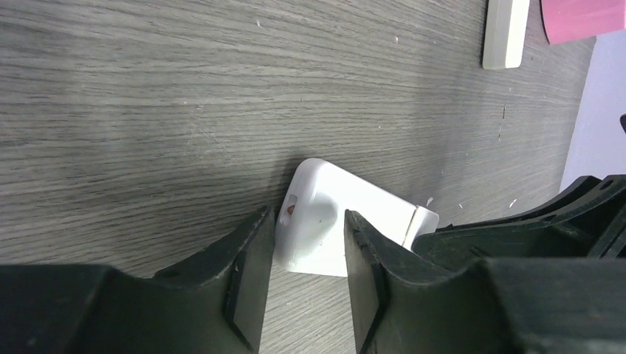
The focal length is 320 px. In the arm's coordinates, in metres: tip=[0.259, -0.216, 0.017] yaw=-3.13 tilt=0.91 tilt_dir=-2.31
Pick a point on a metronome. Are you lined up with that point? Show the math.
Metronome: pixel (579, 18)
Going straight down, the gripper lands at: (306, 216)
Error right in the image ≈ 0.366 m
Error up in the image ≈ 0.134 m
Image right, in the arm's axes = (cos(yaw), sin(yaw)) = (cos(-3.13), sin(-3.13)) = (-1.000, -0.012)
Image up, in the arm's axes = (-sin(yaw), cos(yaw)) = (0.012, -1.000)
Move = error right × image right + error up × image up = 0.366 × (-1.000, -0.012) + 0.134 × (0.012, -1.000) = (-0.364, -0.138) m
Goal = tip + move = (0.259, -0.216) + (-0.364, -0.138) = (-0.105, -0.354) m
Distance to move = √((-0.364)² + (-0.138)²) = 0.389 m
Lined up (within 0.02 m)? 0.389 ≥ 0.02, so no
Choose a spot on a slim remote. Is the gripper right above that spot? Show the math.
Slim remote: pixel (506, 33)
Going straight down, the gripper lands at: (306, 216)
Error right in the image ≈ 0.205 m
Error up in the image ≈ 0.103 m
Image right, in the arm's axes = (cos(yaw), sin(yaw)) = (cos(-3.13), sin(-3.13)) = (-1.000, -0.012)
Image up, in the arm's axes = (-sin(yaw), cos(yaw)) = (0.012, -1.000)
Move = error right × image right + error up × image up = 0.205 × (-1.000, -0.012) + 0.103 × (0.012, -1.000) = (-0.204, -0.105) m
Goal = tip + move = (0.259, -0.216) + (-0.204, -0.105) = (0.055, -0.321) m
Distance to move = √((-0.204)² + (-0.105)²) = 0.229 m
Lined up (within 0.02 m)? 0.229 ≥ 0.02, so no
